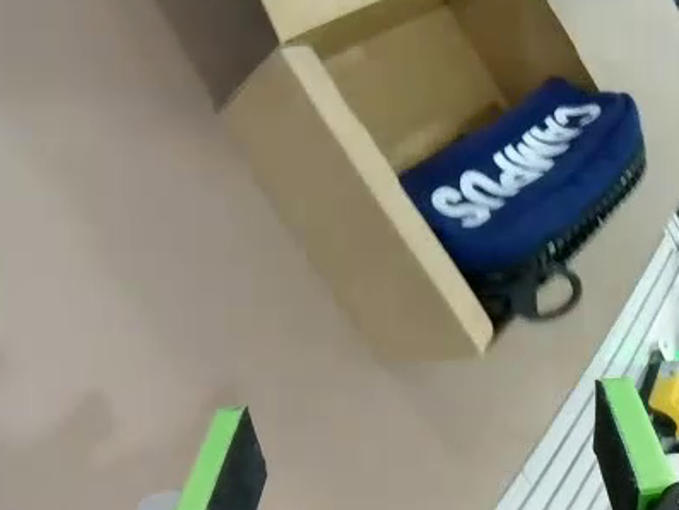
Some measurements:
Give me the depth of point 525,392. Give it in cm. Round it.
~43 cm

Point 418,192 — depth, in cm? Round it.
~34 cm

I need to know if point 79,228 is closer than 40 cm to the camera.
yes

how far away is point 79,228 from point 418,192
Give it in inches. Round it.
~7 in

